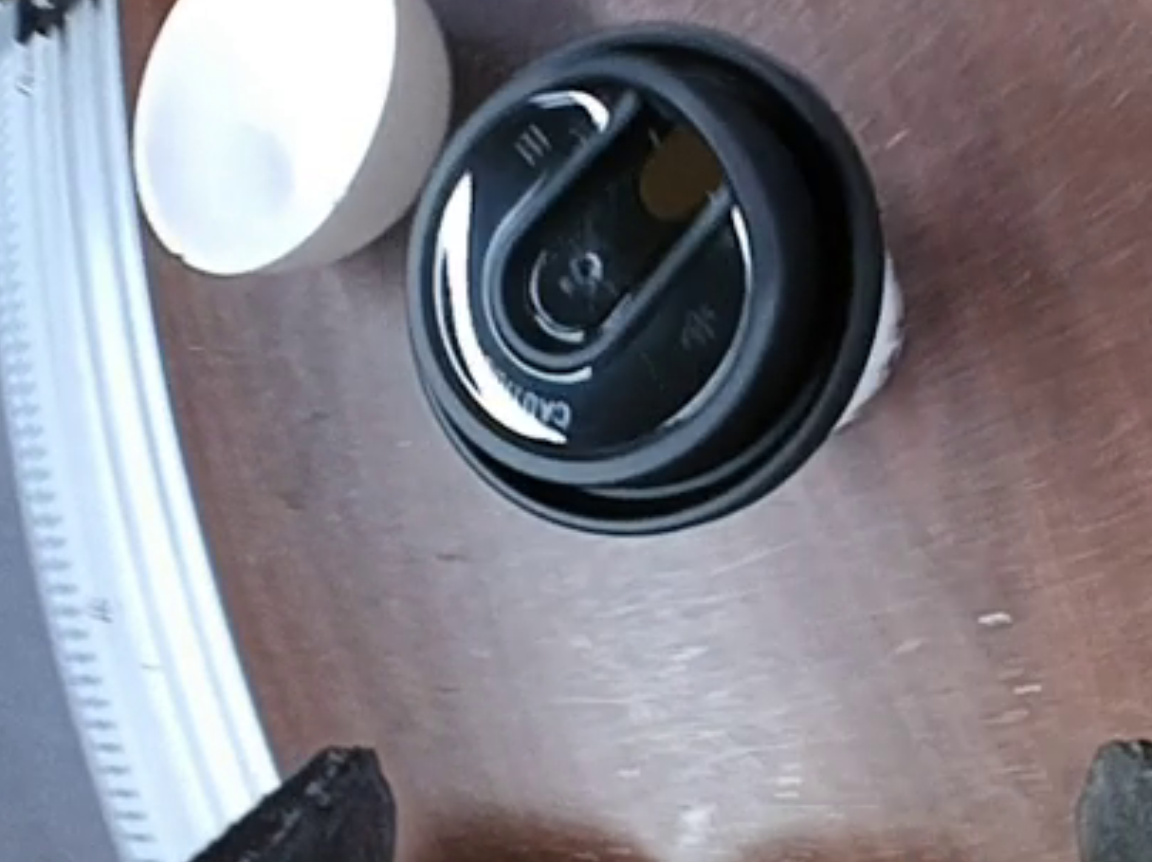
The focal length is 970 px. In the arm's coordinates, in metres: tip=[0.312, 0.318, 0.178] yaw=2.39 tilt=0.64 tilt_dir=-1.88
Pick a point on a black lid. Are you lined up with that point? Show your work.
Black lid: pixel (632, 263)
Going straight down, the gripper lands at: (922, 592)
Gap right in the picture ≈ -0.030 m
Gap up in the picture ≈ 0.069 m
Picture right, in the arm's axes = (cos(yaw), sin(yaw)) = (cos(2.39), sin(2.39)) = (-0.731, 0.683)
Picture up, in the arm's axes = (-sin(yaw), cos(yaw)) = (-0.683, -0.731)
Move = gap right × picture right + gap up × picture up = -0.030 × (-0.731, 0.683) + 0.069 × (-0.683, -0.731) = (-0.025, -0.071) m
Goal = tip + move = (0.312, 0.318) + (-0.025, -0.071) = (0.287, 0.247) m
Distance to move = √((-0.025)² + (-0.071)²) = 0.075 m
Lined up (within 0.02 m)? 0.075 ≥ 0.02, so no
